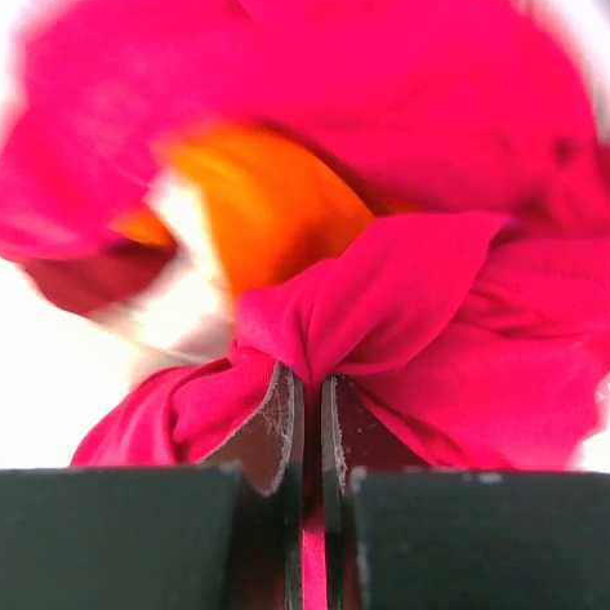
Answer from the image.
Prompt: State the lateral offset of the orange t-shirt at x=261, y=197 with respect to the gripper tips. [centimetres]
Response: 2 centimetres left.

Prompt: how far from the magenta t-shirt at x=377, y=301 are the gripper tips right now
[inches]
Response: Roughly 1 inch.

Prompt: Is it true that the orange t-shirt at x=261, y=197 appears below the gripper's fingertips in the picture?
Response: No.

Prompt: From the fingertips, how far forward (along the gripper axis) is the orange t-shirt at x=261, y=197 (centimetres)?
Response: Roughly 8 centimetres.

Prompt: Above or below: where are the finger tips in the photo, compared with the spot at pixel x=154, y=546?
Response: In the photo, the finger tips are above the spot at pixel x=154, y=546.

